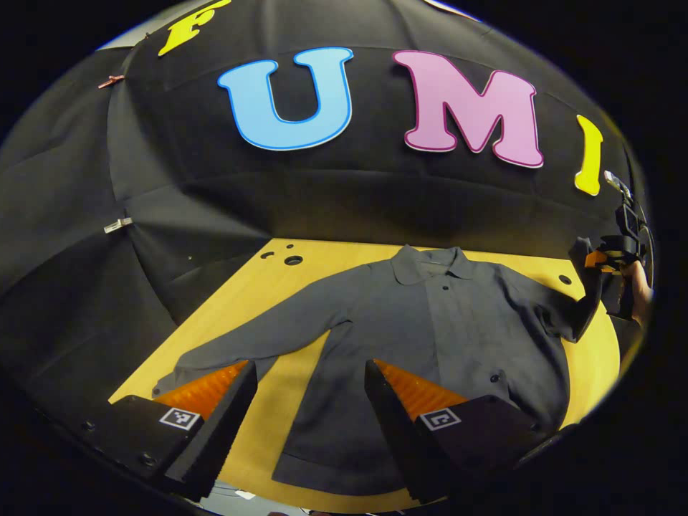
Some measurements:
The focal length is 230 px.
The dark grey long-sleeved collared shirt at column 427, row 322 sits 39.2 cm from the camera.
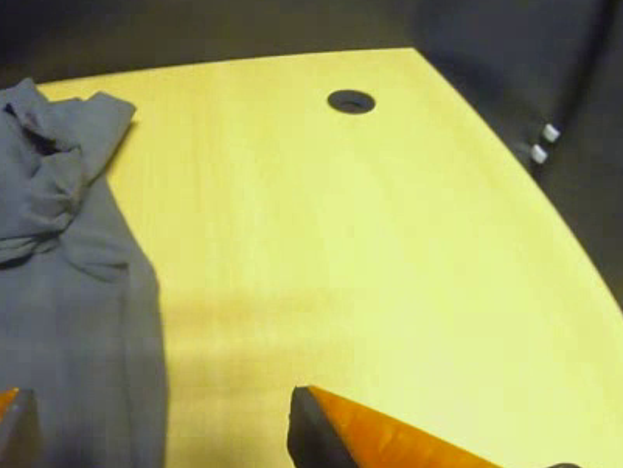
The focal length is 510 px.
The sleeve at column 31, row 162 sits 40.5 cm from the camera.
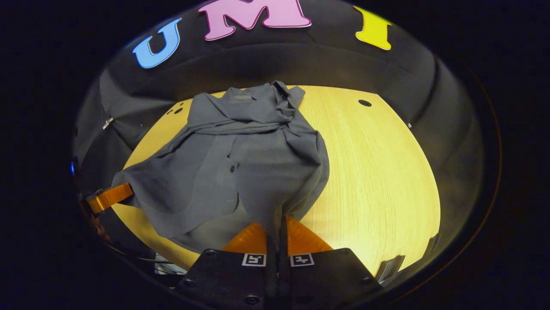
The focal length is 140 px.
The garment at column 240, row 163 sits 28.6 cm from the camera.
